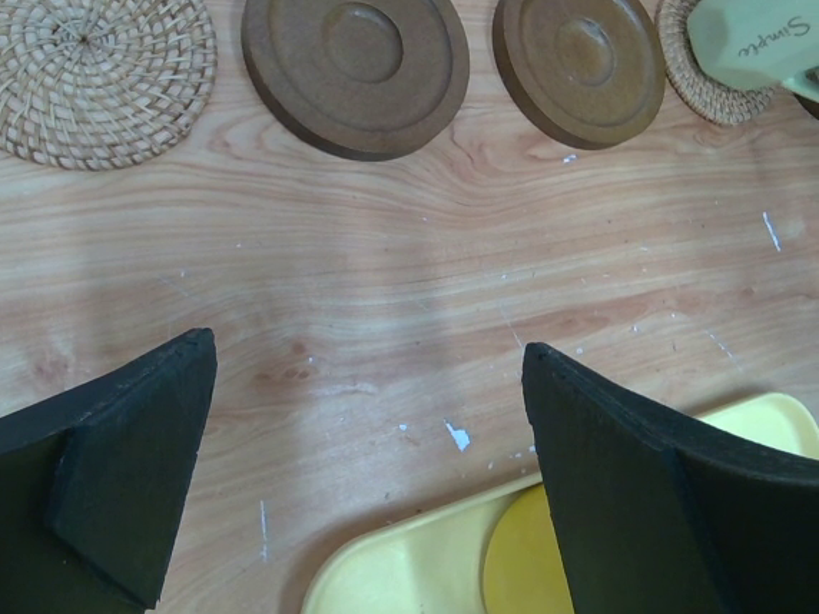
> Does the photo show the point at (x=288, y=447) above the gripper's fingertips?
no
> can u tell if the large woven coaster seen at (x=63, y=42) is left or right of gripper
left
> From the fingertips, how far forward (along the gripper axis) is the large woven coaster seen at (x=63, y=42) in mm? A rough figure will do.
127
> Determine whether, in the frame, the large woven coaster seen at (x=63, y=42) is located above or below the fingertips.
above
